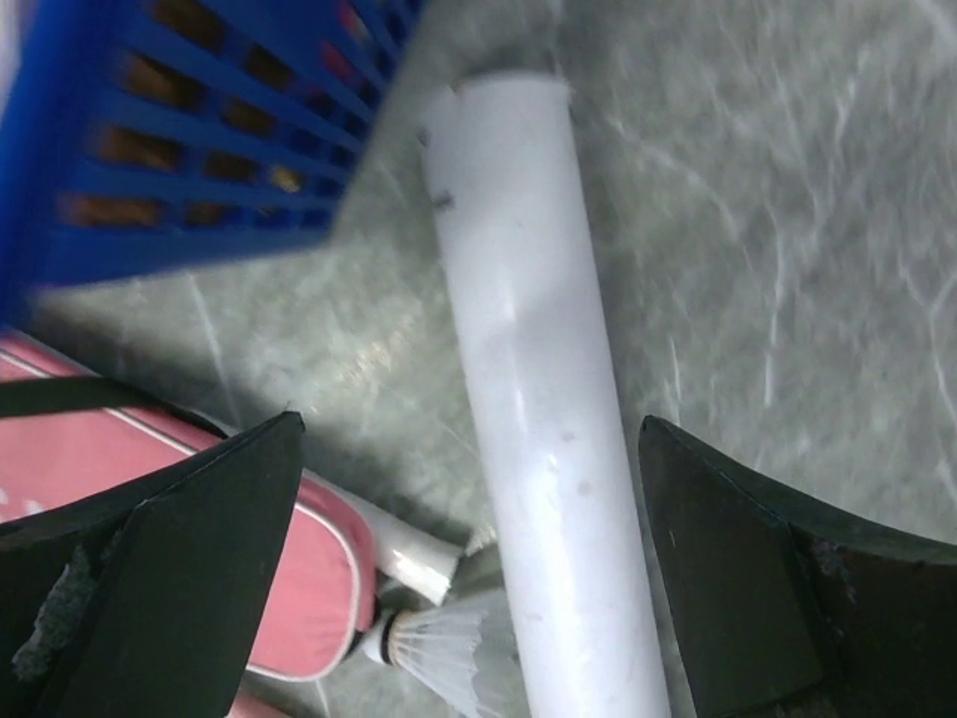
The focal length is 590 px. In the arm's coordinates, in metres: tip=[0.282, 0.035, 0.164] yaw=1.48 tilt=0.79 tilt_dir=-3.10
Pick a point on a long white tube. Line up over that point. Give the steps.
Long white tube: at (503, 180)
Spot straight below the gripper: (510, 380)
Gap right in the picture ≈ -0.002 m
Gap up in the picture ≈ 0.078 m
Picture right, in the arm's axes = (cos(yaw), sin(yaw)) = (cos(1.48), sin(1.48)) = (0.091, 0.996)
Picture up, in the arm's axes = (-sin(yaw), cos(yaw)) = (-0.996, 0.091)
Move = gap right × picture right + gap up × picture up = -0.002 × (0.091, 0.996) + 0.078 × (-0.996, 0.091) = (-0.078, 0.005) m
Goal = tip + move = (0.282, 0.035) + (-0.078, 0.005) = (0.204, 0.040) m
Distance to move = √((-0.078)² + 0.005²) = 0.078 m
Lined up before moving (within 0.02 m)? 0.078 ≥ 0.02, so no
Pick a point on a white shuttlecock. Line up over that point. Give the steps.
White shuttlecock: at (456, 646)
Spot straight below the gripper: (510, 380)
Gap right in the picture ≈ -0.026 m
Gap up in the picture ≈ -0.129 m
Picture right, in the arm's axes = (cos(yaw), sin(yaw)) = (cos(1.48), sin(1.48)) = (0.091, 0.996)
Picture up, in the arm's axes = (-sin(yaw), cos(yaw)) = (-0.996, 0.091)
Move = gap right × picture right + gap up × picture up = -0.026 × (0.091, 0.996) + (-0.129) × (-0.996, 0.091) = (0.126, -0.038) m
Goal = tip + move = (0.282, 0.035) + (0.126, -0.038) = (0.408, -0.003) m
Distance to move = √(0.126² + (-0.038)²) = 0.132 m
Lined up before moving (within 0.02 m)? 0.132 ≥ 0.02, so no
